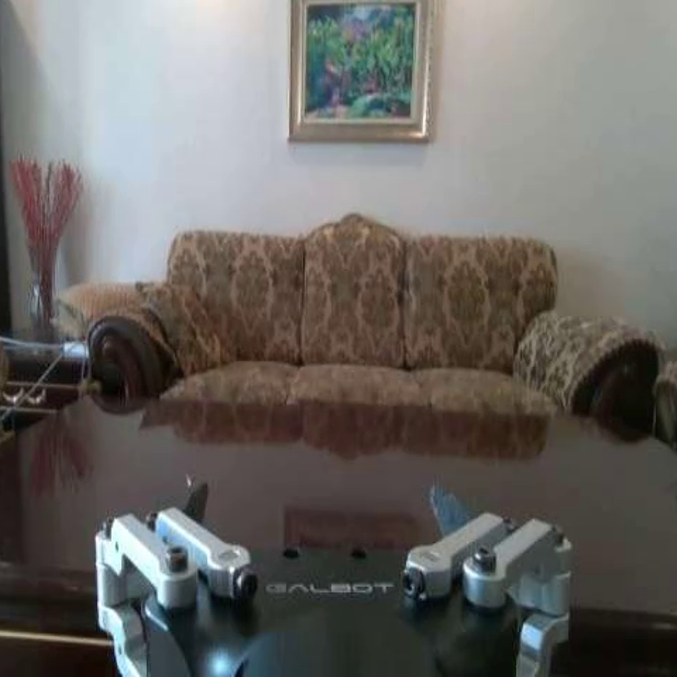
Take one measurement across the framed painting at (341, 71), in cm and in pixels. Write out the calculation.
Physical size ≈ 79.4 cm
Edge pixels: (291, 71), (430, 71)
Apparent size = 430 − 291 = 139 px
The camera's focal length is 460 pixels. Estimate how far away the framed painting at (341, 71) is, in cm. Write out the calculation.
Depth = focal length × physical size / apparent size = 460 × 79.4 / 139 = 262.8 cm
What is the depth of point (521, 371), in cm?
223.8
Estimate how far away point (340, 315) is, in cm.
243.6
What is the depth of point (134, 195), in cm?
283.9
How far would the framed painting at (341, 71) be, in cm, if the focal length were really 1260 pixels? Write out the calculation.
Depth = focal length × physical size / apparent size = 1260 × 79.4 / 139 = 719.7 cm
